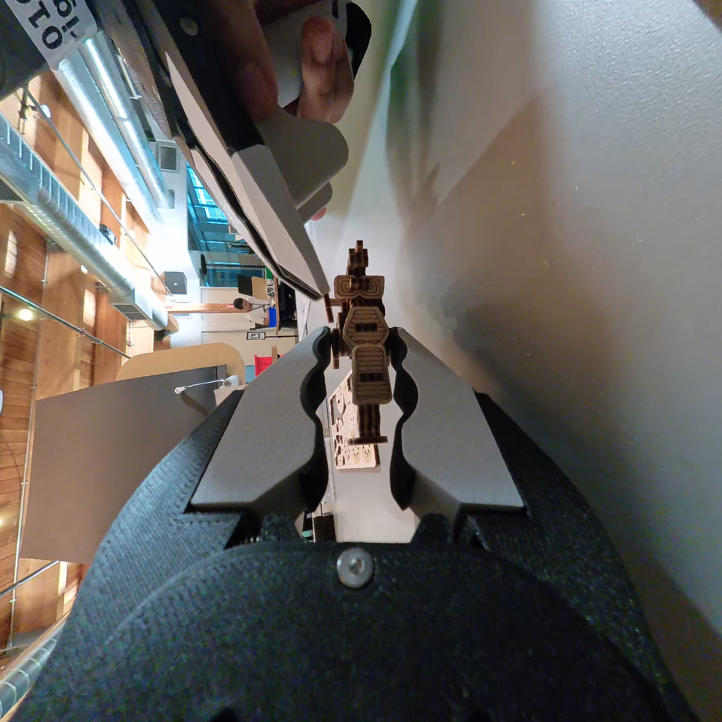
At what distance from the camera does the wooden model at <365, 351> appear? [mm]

roughly 120 mm

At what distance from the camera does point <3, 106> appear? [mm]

roughly 2921 mm

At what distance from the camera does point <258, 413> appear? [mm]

roughly 86 mm

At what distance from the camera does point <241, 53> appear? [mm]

roughly 118 mm

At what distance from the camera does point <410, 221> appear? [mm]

roughly 168 mm

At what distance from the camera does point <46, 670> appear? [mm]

roughly 43 mm

